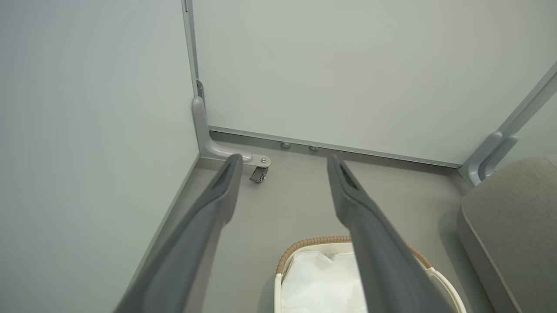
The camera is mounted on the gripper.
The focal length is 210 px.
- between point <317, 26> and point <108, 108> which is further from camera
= point <317, 26>
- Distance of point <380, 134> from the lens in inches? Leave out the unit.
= 27.0
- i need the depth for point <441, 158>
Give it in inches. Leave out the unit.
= 29.0
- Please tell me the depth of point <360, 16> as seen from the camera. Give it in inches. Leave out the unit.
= 18.6
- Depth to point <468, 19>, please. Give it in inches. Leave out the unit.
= 18.2
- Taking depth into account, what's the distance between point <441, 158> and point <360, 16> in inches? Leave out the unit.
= 22.7
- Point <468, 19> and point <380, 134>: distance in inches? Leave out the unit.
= 13.8
